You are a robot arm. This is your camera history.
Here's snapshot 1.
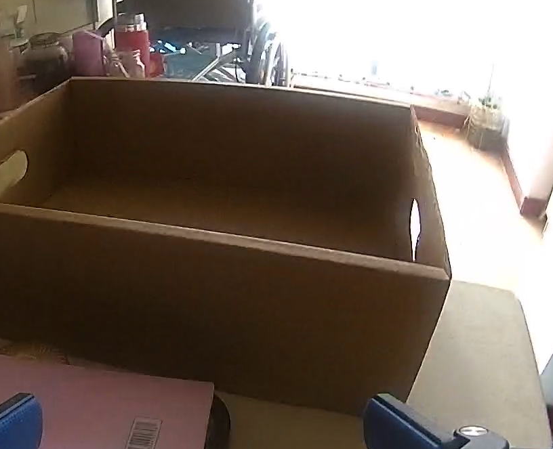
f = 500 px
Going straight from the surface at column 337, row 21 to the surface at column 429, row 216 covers 2.314 metres.
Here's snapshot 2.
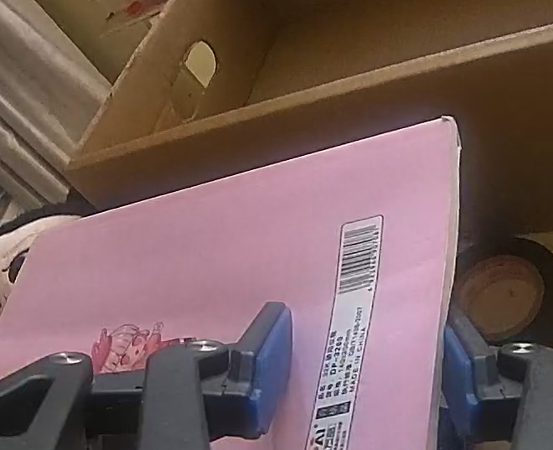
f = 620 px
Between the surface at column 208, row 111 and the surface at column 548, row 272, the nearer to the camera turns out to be the surface at column 548, row 272.
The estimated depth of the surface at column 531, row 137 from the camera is 0.258 metres.
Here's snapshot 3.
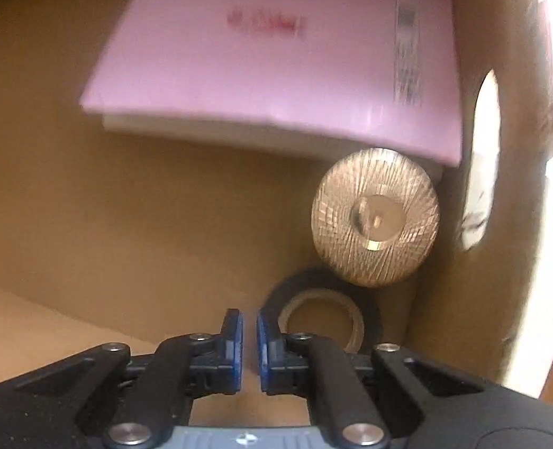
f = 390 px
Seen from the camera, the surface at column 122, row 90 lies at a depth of 0.204 metres.
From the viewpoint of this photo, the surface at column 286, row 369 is 0.097 metres away.
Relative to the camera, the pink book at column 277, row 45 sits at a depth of 0.198 metres.
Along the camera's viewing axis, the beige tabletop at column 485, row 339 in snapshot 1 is 0.392 metres out.
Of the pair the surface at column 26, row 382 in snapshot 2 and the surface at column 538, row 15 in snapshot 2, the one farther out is the surface at column 538, row 15 in snapshot 2.
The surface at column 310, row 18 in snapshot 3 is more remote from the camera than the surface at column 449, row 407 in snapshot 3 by 0.132 metres.
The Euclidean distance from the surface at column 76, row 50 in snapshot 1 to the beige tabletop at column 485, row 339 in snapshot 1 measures 1.045 metres.
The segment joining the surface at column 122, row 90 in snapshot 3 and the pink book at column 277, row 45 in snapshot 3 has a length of 0.090 metres.
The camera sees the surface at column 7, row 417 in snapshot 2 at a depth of 0.086 metres.
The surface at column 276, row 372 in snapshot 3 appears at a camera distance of 0.098 metres.
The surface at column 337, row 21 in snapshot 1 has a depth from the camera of 2.408 metres.
